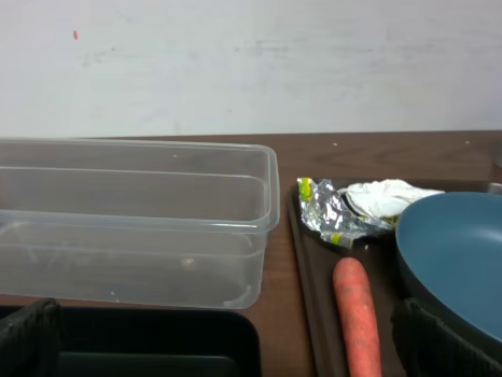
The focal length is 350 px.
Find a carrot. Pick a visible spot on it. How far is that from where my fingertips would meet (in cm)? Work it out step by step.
Where the fingertips would meet: pixel (227, 318), depth ~ 9.5 cm
Carrot: pixel (351, 283), depth ~ 28.5 cm
Ahead = object depth - fingertip depth = 28.5 - 9.5 = 19.0 cm
Right of the fingertips ~ 9.9 cm
Down from the fingertips ~ 3.9 cm
Distance = sqrt(ahead**2 + right**2 + down**2) = sqrt(19.0**2 + 9.9**2 + 3.9**2) = 21.8 cm
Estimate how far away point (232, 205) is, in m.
0.380
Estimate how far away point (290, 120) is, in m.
0.609
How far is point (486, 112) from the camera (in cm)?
61.6
